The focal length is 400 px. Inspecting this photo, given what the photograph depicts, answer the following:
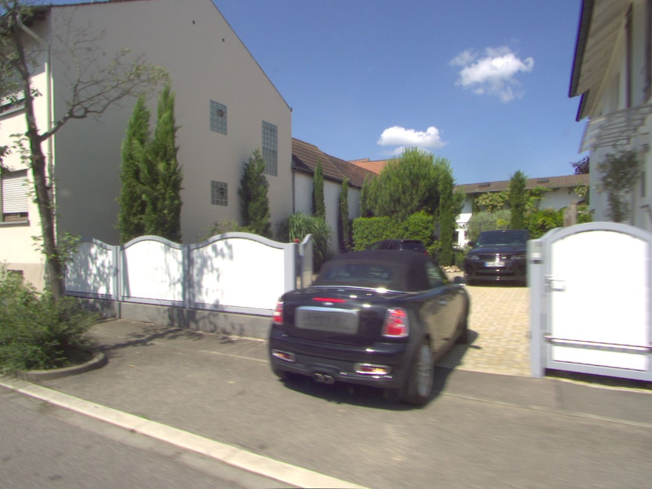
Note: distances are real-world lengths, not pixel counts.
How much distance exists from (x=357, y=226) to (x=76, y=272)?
46.3ft

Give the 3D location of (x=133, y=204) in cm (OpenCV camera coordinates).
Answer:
(-466, -94, 952)

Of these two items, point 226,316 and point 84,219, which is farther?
point 84,219

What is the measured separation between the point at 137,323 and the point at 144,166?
371cm

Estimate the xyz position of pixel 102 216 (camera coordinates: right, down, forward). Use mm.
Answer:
(-5757, -687, 10143)

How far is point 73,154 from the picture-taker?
31.3 feet

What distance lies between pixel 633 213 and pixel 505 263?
3.38m

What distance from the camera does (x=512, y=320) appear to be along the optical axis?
7444 mm

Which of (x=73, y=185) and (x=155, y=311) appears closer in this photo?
(x=155, y=311)

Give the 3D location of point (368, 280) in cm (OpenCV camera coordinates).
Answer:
(47, 38, 443)

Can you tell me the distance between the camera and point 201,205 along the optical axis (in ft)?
42.5

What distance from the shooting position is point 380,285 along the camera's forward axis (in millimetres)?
4185

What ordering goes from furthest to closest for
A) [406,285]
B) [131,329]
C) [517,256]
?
[517,256] > [131,329] > [406,285]

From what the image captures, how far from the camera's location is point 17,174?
10.2 metres

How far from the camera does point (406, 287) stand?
4.15 meters

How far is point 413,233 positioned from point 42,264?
14922mm

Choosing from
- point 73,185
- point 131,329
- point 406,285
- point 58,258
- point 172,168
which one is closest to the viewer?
point 406,285

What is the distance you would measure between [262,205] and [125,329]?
7993 millimetres

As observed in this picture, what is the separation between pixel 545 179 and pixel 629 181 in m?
22.2

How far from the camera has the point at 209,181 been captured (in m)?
13.2

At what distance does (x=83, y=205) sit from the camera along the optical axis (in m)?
9.73

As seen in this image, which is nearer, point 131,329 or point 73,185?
point 131,329

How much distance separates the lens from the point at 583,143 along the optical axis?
336 inches
